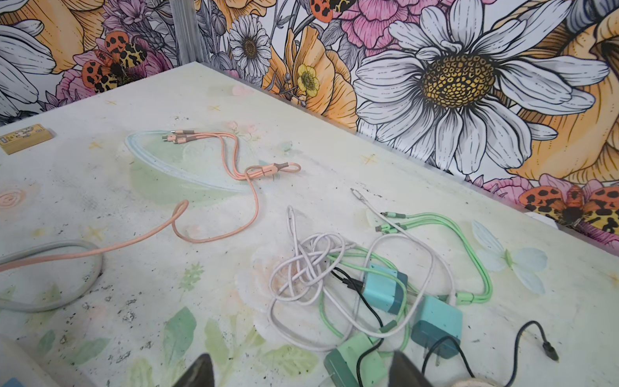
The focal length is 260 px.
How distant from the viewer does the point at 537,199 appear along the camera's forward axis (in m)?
0.465

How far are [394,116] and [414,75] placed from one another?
75 millimetres

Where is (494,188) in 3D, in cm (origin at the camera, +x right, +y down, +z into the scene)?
(33.7, -0.6, 49.4)

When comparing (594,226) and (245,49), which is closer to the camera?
(594,226)

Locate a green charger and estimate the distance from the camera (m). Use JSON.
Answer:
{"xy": [352, 370], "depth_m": 0.224}

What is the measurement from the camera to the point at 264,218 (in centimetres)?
36.8

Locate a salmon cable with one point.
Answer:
[264,171]

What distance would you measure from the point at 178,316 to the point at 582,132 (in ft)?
1.886

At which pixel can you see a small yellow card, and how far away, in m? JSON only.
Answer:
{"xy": [24, 138], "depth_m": 0.403}

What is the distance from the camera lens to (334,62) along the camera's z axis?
548mm

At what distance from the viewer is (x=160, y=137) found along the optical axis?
18.37 inches

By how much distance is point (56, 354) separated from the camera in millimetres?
226

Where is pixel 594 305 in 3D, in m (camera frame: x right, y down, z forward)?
(0.362, 0.134, 0.337)

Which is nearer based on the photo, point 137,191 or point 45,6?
point 137,191

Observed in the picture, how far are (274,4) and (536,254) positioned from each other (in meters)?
0.616

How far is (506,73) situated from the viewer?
0.410 metres

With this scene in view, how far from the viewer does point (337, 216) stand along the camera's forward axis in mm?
388

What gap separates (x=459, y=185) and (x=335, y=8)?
367 millimetres

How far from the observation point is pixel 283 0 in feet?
1.797
